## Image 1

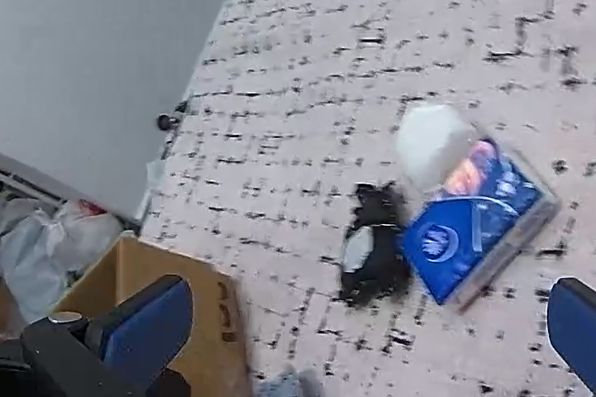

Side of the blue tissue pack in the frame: right.
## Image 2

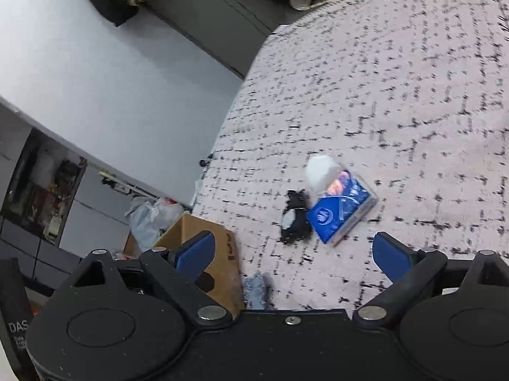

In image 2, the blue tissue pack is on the right.
